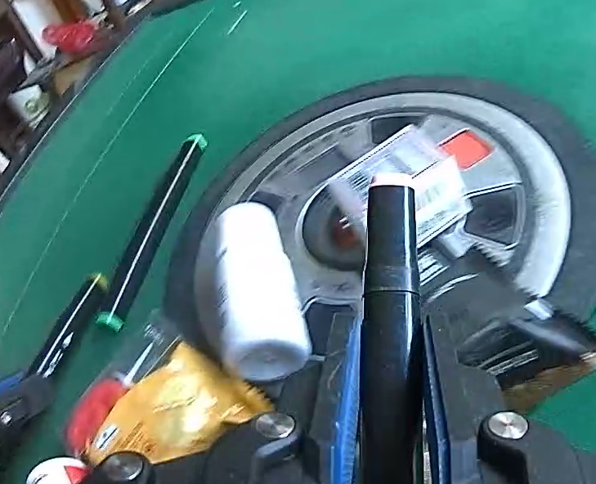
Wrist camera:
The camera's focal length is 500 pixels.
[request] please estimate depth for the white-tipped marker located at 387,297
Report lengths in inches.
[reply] 4.5 inches.
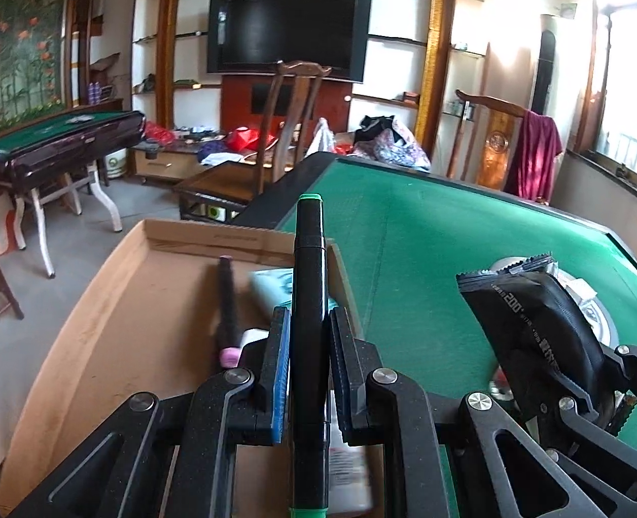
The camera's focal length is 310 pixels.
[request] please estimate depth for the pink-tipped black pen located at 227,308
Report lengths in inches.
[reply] 9.7 inches.
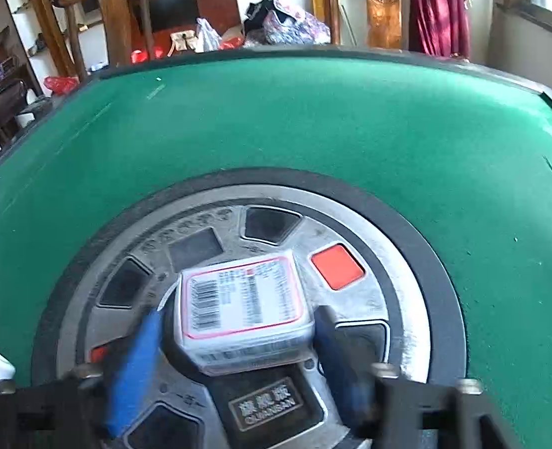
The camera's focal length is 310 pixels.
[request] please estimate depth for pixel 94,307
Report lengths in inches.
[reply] 5.9 inches.
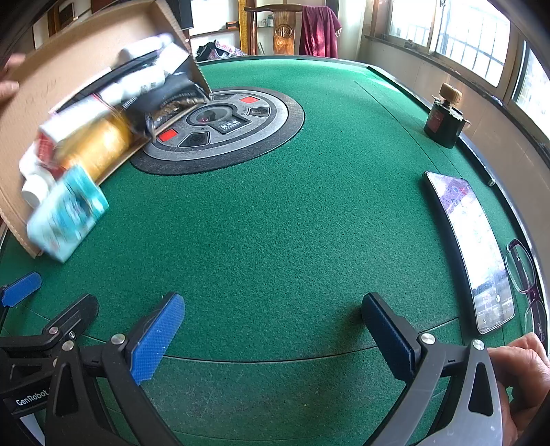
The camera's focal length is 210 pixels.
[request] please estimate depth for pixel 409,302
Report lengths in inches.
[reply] 4.4 inches.
